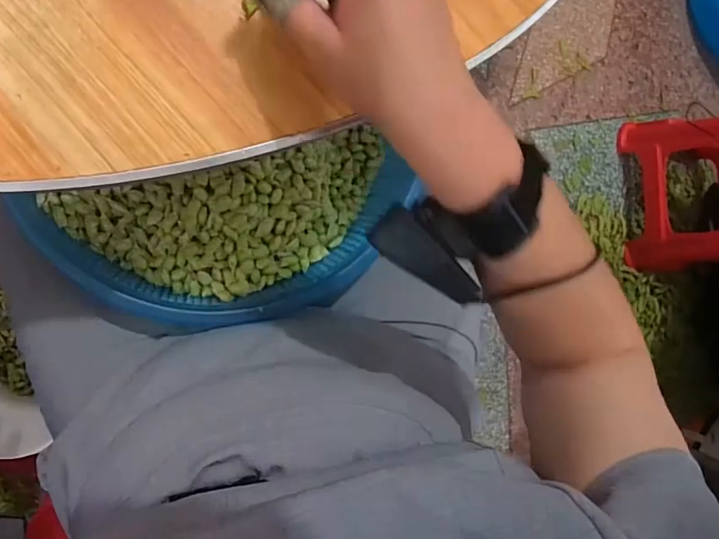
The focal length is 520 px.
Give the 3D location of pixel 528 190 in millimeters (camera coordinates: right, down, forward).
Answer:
(87, -36, 254)

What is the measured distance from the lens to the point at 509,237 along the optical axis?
26.2 centimetres

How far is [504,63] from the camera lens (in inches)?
46.35

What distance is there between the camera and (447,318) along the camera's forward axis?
1.698 feet

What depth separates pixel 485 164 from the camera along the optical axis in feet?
0.794

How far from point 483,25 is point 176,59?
0.205 m

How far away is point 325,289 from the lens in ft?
1.576

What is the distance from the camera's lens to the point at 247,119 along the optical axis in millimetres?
279

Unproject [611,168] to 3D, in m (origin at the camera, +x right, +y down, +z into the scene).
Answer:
(0.712, -0.239, 1.297)

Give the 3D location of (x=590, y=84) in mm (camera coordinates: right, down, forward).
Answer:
(667, -463, 1275)

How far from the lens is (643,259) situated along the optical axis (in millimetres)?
1236

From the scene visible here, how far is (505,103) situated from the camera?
1.177 metres

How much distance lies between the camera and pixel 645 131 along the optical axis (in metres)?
1.258
